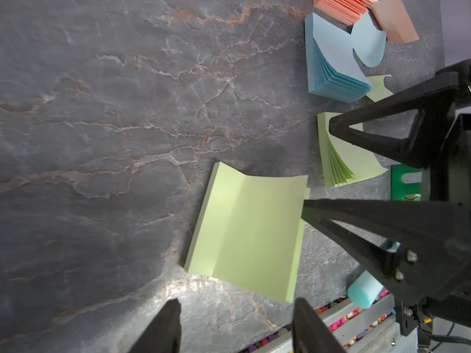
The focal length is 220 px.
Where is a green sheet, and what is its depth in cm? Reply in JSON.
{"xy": [249, 228], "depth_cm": 15.3}
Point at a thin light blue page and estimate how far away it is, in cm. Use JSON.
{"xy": [368, 37], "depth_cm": 30.7}
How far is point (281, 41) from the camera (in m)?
0.22
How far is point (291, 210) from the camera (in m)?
0.14
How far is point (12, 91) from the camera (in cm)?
11.0
